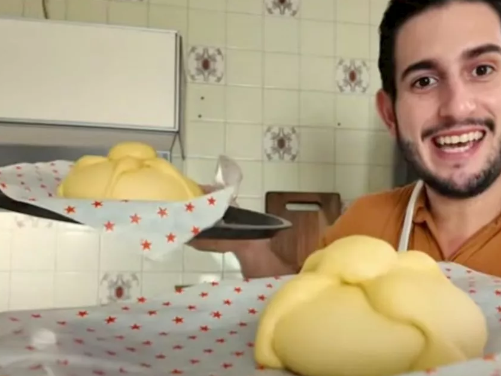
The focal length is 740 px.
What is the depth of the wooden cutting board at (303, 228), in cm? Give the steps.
Opposite edges: (264, 211), (342, 211)
Actual size ≈ 20.7 cm
Size in the image = 342 - 264 = 78 px
Distance = focal length * actual size / size in the image = 740 * 20.7 / 78 = 196.4 cm
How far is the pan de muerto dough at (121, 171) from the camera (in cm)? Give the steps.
Opposite edges: (57, 190), (202, 190)
Actual size ≈ 19.0 cm
Size in the image = 202 - 57 = 145 px
Distance = focal length * actual size / size in the image = 740 * 19.0 / 145 = 97.0 cm
